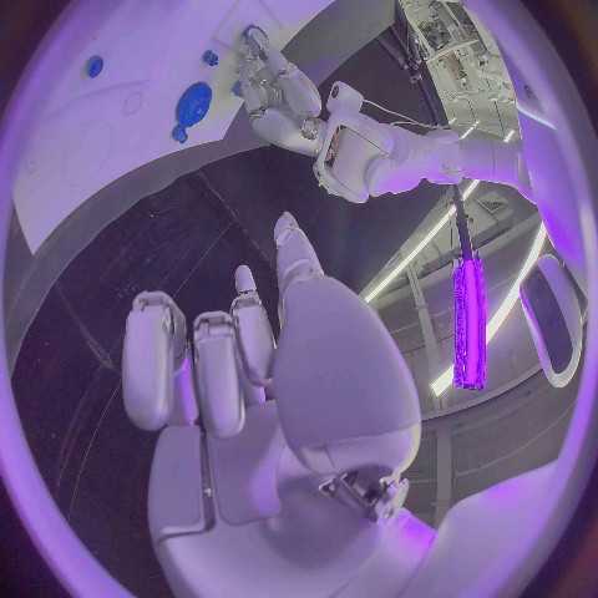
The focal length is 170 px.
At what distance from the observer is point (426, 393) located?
1747mm

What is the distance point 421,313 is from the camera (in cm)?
206.9

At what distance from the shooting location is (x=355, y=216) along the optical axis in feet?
3.588

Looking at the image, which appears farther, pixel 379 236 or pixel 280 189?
pixel 379 236

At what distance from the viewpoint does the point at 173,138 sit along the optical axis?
7.05 inches

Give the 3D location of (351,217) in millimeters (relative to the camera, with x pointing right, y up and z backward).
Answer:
(415, 460, -1097)

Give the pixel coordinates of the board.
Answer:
[112, 151]

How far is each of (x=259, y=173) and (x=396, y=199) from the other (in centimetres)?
98.1

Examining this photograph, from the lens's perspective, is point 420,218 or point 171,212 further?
point 420,218

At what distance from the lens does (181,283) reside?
2.132 feet

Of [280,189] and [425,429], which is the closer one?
[280,189]

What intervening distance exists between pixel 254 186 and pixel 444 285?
313.5 cm

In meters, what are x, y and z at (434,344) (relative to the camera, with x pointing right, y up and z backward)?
(1.840, -0.481, -1.711)

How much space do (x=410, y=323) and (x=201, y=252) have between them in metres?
2.958

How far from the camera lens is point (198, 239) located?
2.360 feet

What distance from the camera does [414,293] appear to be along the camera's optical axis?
2320 millimetres

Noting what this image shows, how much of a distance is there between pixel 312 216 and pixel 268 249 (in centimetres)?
34.6

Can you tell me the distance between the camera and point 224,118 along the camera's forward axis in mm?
253

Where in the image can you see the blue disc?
(193, 104)
